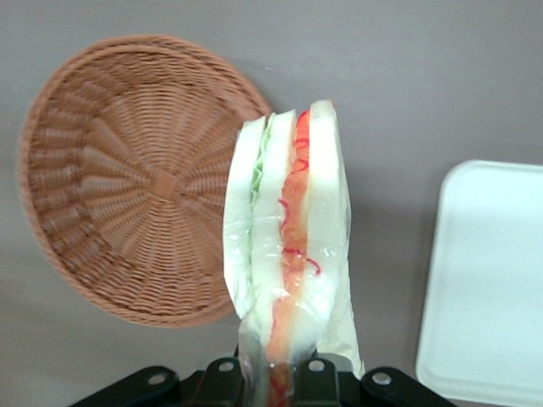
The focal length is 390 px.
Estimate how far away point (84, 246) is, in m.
0.437
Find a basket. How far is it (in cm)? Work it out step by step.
Location: (132, 129)
Opposite edges: (110, 311), (162, 36)
Size in pixels = sqrt((162 - 110)**2 + (311 - 36)**2) = 280 px
Actual size ~ 28.7 cm
Depth = focal length * actual size / size in pixels = 390 * 28.7 / 280 = 40.0 cm
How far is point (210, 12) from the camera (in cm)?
40.0
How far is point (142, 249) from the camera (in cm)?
44.3
